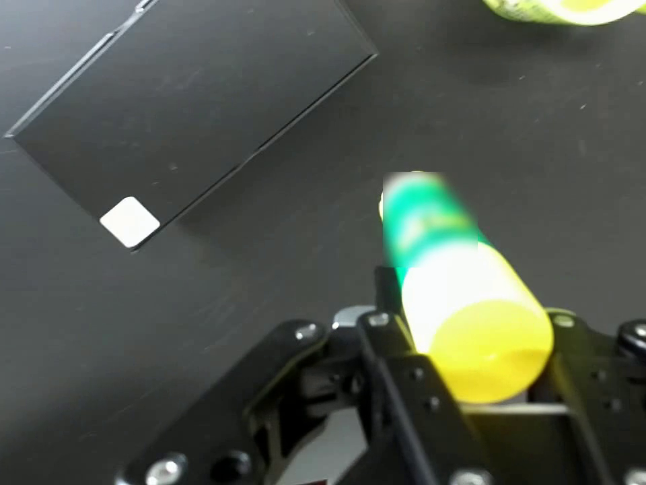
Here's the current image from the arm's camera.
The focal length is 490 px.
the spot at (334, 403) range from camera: 121 millimetres
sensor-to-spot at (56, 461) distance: 523 millimetres
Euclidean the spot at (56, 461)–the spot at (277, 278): 315 millimetres
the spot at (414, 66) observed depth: 364 millimetres
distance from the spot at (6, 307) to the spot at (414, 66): 396 millimetres
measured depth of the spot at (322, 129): 383 millimetres
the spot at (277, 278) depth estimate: 436 millimetres
